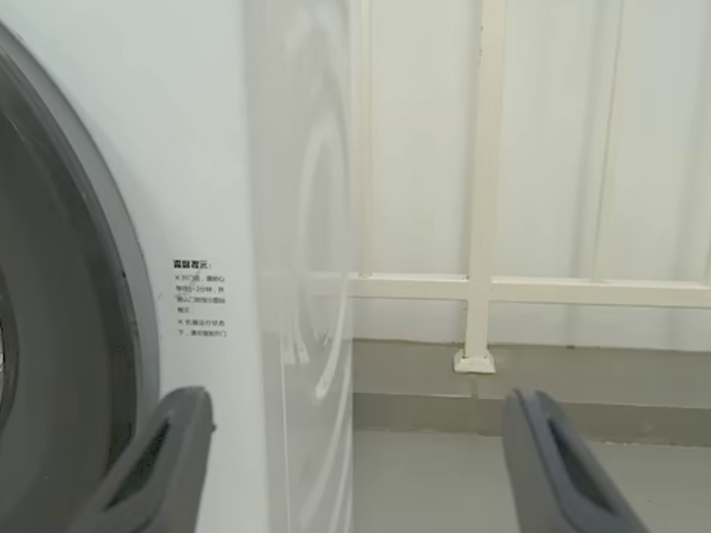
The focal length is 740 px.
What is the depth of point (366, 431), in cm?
122.8
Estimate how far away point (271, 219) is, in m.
0.430
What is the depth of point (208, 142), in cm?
39.3
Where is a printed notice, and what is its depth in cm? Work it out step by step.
Position in the image: (196, 280)
Opposite edges: (200, 259), (200, 338)
Apparent size = 338 − 259 = 79 px
Real size ≈ 4.6 cm
Depth = focal length × real size ÷ apparent size = 740 × 4.6 ÷ 79 = 43.1 cm
